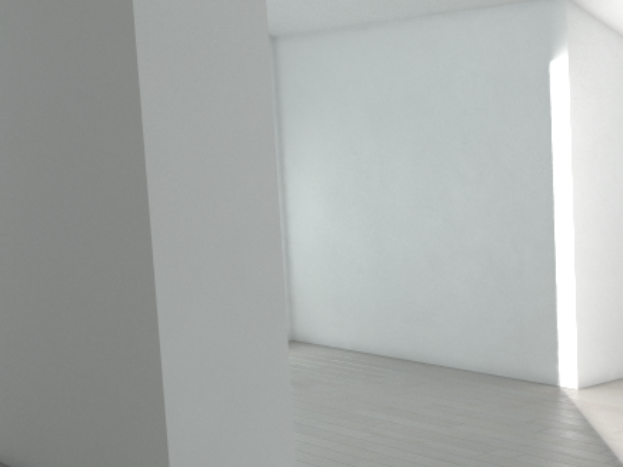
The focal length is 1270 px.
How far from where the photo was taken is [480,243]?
9.12 metres

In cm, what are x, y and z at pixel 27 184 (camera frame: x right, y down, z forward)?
(-148, -25, 679)

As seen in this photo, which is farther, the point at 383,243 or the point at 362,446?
the point at 383,243

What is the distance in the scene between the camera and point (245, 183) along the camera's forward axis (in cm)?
606

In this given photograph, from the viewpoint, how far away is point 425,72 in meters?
9.44

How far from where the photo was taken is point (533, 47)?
8.53 m

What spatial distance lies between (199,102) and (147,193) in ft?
1.63

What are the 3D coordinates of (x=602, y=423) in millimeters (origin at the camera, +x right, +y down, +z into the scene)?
(1753, 1145, 7490)

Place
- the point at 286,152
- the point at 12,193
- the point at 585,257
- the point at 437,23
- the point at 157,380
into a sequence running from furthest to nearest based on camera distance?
the point at 286,152 → the point at 437,23 → the point at 585,257 → the point at 12,193 → the point at 157,380

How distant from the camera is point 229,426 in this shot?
6.05 metres

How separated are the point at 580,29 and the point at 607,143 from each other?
2.62 ft

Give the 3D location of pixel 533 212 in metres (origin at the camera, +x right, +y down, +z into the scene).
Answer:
(1.53, -0.15, 8.66)

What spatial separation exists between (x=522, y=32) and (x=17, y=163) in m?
3.59

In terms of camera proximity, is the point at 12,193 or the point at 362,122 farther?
the point at 362,122

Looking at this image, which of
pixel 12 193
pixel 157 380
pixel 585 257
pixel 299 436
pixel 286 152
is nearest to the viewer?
pixel 157 380

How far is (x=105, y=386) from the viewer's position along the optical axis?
20.7 feet

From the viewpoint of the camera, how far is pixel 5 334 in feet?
23.8

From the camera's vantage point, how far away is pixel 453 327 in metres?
9.44

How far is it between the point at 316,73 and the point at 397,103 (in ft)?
3.48

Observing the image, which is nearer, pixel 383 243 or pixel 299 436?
pixel 299 436

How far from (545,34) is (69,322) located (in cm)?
380

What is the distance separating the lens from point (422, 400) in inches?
332

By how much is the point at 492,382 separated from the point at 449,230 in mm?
1212
